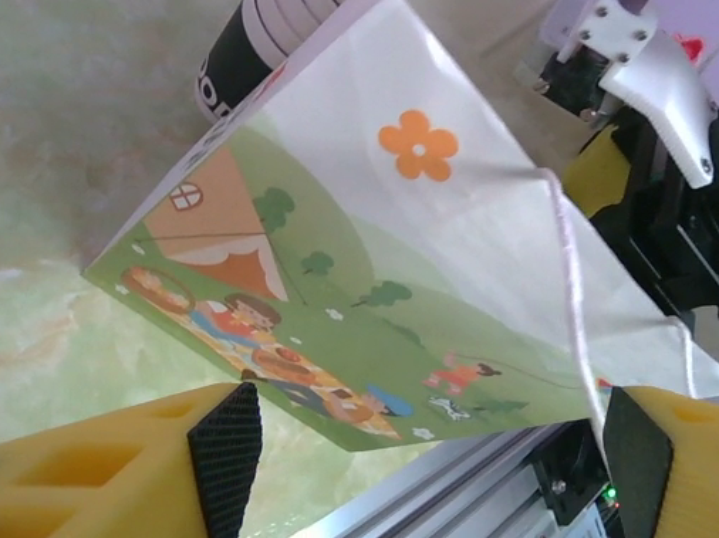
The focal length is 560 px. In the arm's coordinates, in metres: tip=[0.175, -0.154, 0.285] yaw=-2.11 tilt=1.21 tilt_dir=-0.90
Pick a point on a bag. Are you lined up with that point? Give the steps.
Bag: at (398, 244)
Spot straight below the gripper: (44, 474)
Gap right in the image ≈ 0.044 m
Gap up in the image ≈ 0.065 m
Image right, in the arm's axes = (cos(yaw), sin(yaw)) = (cos(-2.11), sin(-2.11)) = (-0.513, -0.858)
Image up, in the arm's axes = (-sin(yaw), cos(yaw)) = (0.858, -0.513)
Move = gap right × image right + gap up × image up = 0.044 × (-0.513, -0.858) + 0.065 × (0.858, -0.513) = (0.033, -0.071) m
Goal = tip + move = (0.175, -0.154) + (0.033, -0.071) = (0.208, -0.225) m
Length of the move = √(0.033² + (-0.071)²) = 0.078 m
Lined up (within 0.02 m)? 0.078 ≥ 0.02, so no
